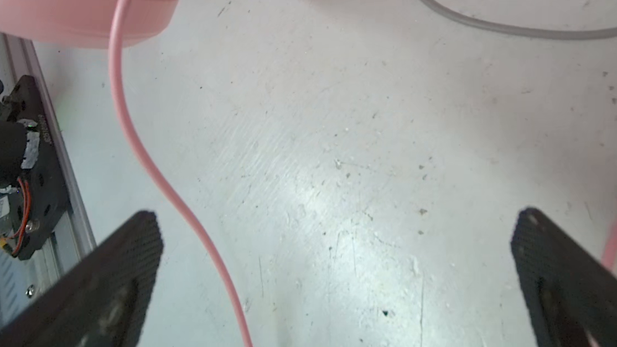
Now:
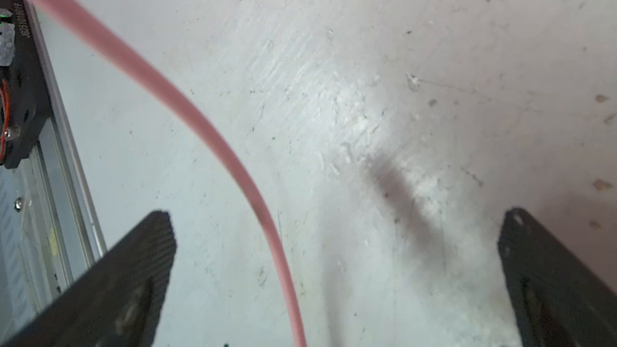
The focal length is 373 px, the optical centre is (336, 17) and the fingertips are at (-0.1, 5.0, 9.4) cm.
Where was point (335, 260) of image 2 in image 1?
[294, 281]
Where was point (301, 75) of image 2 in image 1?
[275, 163]
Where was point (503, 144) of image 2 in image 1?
[381, 195]
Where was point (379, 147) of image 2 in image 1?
[321, 204]
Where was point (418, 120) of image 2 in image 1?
[340, 186]
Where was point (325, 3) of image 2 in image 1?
[290, 117]
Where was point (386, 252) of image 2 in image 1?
[324, 269]
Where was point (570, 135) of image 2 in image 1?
[409, 187]
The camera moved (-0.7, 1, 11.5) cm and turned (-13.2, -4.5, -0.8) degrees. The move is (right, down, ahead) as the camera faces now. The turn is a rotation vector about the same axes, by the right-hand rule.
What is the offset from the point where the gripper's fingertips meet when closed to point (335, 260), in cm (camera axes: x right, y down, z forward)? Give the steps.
Same point in image 1: (294, 281)
Lens distortion: small
With the camera's turn undone = (294, 281) rotated by (13.2, 4.5, 0.8) degrees = (324, 167)
Parallax in y = 167 - 260 = -93 px
Pixels from centre = 167 - 17 = 150 px
Depth = (focal length · move down - pixels from centre · move ahead) / parallax = (373 · 1 - 150 · 11.5) / (-93) = (373 - 1725) / (-93) = -1352 / (-93) = 14.5 cm
Right of the camera ≈ 0.0 cm
Down from the camera ≈ 8.8 cm
From the fingertips = (right, down, depth) - fingertips = (0.0, 8.8, 14.5) - (-0.1, 5.0, 9.4) = (0.1, 3.8, 5.1) cm
Between the fingers? no
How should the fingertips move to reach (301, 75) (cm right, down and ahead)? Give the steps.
Same point in image 1: (275, 163)
Lens distortion: small
With the camera's turn undone = (275, 163) rotated by (13.2, 4.5, 0.8) degrees = (306, 69)
Parallax in y = 69 - 75 = -6 px, too small to triangulate
Depth ≈ 15.4 cm
Right of the camera ≈ -1.4 cm
Down from the camera ≈ 2.2 cm
From the fingertips = (right, down, depth) - fingertips = (-1.4, 2.2, 15.4) - (-0.1, 5.0, 9.4) = (-1.3, -2.8, 6.0) cm
Between the fingers? no
